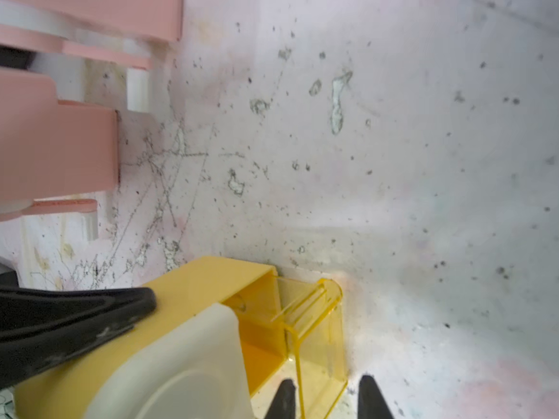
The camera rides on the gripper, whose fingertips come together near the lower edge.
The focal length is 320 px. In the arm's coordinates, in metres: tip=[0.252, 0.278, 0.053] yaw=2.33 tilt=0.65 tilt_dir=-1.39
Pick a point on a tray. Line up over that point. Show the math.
Tray: at (314, 328)
Where the gripper would land: (379, 336)
Gap right in the picture ≈ -0.019 m
Gap up in the picture ≈ 0.005 m
Picture right, in the arm's axes = (cos(yaw), sin(yaw)) = (cos(2.33), sin(2.33)) = (-0.688, 0.725)
Picture up, in the arm's axes = (-sin(yaw), cos(yaw)) = (-0.725, -0.688)
Move = gap right * picture right + gap up * picture up = -0.019 * (-0.688, 0.725) + 0.005 * (-0.725, -0.688) = (0.009, -0.017) m
Goal = tip + move = (0.252, 0.278) + (0.009, -0.017) = (0.261, 0.261) m
Distance to move = sqrt(0.009^2 + (-0.017)^2) = 0.019 m
Lined up before the move (within 0.02 m)? 0.019 < 0.02, so yes
